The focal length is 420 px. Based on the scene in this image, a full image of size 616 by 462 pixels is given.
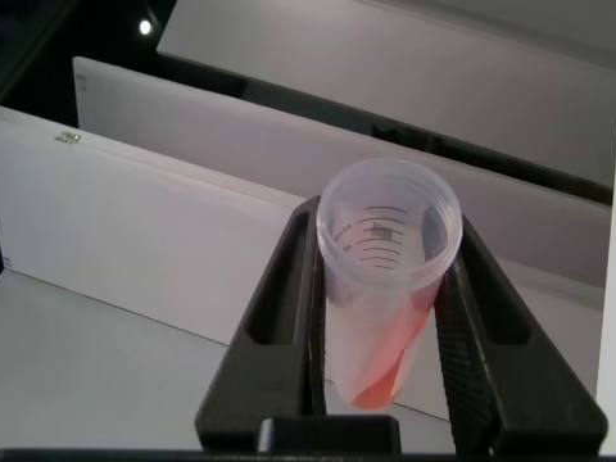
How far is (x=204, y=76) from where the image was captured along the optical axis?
1.512 meters

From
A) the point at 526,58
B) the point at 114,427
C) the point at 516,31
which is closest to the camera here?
the point at 114,427

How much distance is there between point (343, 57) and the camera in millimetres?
1433

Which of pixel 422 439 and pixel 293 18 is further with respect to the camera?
pixel 293 18

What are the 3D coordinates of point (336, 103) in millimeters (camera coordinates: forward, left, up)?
(1425, -102, 441)

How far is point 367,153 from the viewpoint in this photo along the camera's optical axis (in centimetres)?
101.0

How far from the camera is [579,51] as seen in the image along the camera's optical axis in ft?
4.916

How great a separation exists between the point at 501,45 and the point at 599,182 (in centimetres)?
58.2

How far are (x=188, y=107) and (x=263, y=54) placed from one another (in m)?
0.515

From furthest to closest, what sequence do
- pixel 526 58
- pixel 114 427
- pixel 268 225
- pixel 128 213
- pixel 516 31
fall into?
pixel 516 31
pixel 526 58
pixel 114 427
pixel 128 213
pixel 268 225

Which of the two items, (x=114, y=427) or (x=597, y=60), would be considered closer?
(x=114, y=427)

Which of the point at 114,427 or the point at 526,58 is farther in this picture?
the point at 526,58

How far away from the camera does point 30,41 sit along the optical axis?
216.5cm

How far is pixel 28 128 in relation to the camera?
88.9cm

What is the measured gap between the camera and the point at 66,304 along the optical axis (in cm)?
117.4

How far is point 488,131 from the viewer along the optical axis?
4.520 feet

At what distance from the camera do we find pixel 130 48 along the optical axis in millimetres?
2591

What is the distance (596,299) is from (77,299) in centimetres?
126.3

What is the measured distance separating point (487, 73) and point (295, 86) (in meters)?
0.668

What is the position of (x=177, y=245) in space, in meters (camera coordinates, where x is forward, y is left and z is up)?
(0.963, 0.294, -0.033)

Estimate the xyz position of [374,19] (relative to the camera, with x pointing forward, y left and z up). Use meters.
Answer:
(1.443, -0.235, 0.746)

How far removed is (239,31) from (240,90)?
0.647 feet

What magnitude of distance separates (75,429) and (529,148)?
1548 millimetres
